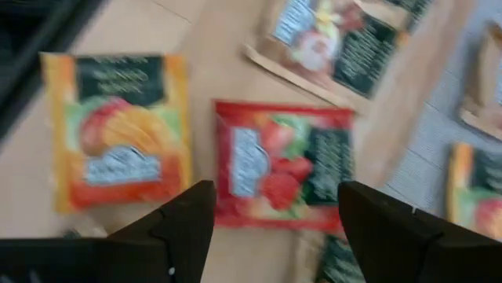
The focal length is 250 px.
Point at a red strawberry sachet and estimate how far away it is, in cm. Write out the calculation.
Position in the image: (285, 152)
Edge pixels: (218, 163), (351, 169)
Apparent span = sqrt((351 - 218)^2 + (169 - 163)^2) = 133 px
True span: about 7.2 cm
Distance from the camera = focal length * true span / apparent span = 250 * 7.2 / 133 = 13.5 cm
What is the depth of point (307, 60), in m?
0.140
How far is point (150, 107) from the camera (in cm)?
13.0
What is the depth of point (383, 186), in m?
0.139
